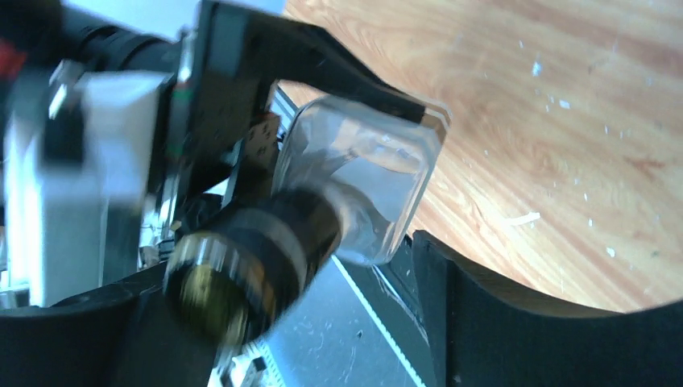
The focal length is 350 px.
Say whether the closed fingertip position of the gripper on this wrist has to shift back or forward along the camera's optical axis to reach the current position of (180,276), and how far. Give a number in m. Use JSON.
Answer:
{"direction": "back", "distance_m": 0.058}

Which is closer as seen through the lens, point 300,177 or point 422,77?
point 300,177

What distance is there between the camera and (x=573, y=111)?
28.7cm

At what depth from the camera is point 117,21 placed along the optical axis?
56.2 centimetres

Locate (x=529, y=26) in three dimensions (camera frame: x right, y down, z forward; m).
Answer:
(0.173, -0.149, 0.310)

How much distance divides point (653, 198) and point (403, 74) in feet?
0.905

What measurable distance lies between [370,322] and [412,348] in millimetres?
75

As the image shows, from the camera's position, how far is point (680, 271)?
0.242 metres

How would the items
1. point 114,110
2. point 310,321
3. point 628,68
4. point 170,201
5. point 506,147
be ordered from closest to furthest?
point 114,110, point 170,201, point 628,68, point 506,147, point 310,321

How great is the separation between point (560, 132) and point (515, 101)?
0.051 m

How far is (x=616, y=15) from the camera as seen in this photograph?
0.859 ft

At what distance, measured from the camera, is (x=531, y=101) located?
1.023ft

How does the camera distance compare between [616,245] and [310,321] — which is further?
[310,321]

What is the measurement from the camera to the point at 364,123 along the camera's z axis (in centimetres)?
15.5

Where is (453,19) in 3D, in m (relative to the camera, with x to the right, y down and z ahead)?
(0.123, -0.184, 0.369)

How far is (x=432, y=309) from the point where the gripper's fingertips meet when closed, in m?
0.054

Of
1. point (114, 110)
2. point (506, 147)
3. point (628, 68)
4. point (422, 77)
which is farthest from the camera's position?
point (422, 77)

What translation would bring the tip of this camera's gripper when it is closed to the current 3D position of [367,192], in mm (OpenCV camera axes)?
(19, -19, 6)

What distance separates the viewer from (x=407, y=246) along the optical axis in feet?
1.430

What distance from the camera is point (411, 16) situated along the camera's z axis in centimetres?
41.2

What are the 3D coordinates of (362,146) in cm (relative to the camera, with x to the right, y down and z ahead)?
(1.1, -2.0, 15.6)

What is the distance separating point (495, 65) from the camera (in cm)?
33.6

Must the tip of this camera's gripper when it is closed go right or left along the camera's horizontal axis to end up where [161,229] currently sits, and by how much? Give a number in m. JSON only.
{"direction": "left", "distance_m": 0.070}

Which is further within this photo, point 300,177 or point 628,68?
point 628,68

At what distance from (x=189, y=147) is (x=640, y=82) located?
1.021ft

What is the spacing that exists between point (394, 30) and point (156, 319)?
1.437ft

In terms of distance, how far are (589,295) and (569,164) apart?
0.360ft
